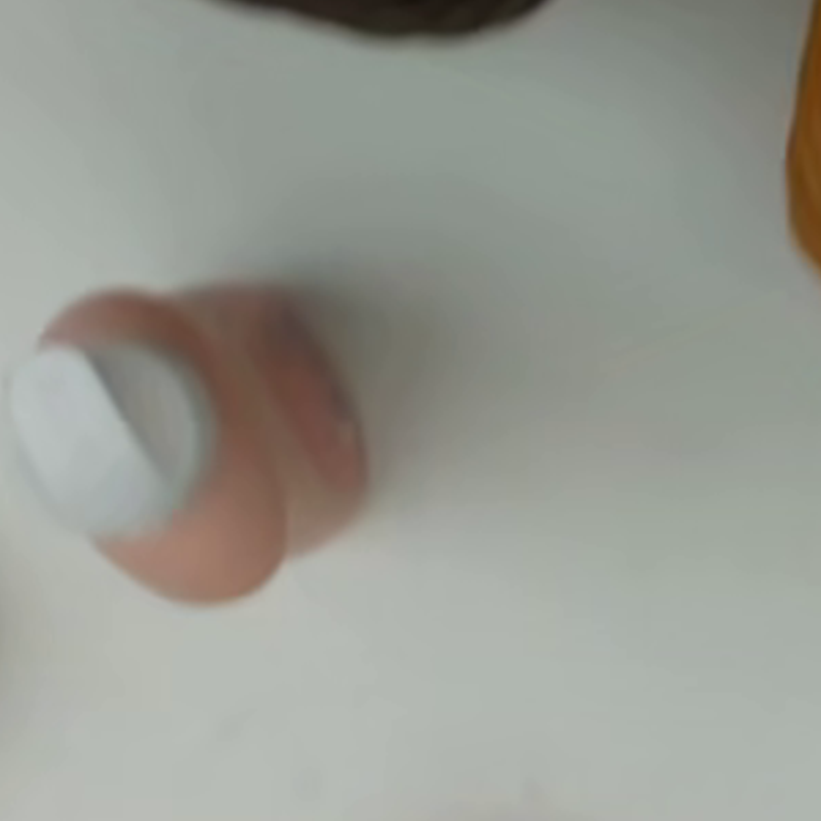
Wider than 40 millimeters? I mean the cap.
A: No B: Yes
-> A: No
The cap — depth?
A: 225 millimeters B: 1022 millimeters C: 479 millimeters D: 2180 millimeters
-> A: 225 millimeters
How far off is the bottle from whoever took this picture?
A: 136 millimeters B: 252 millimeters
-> B: 252 millimeters
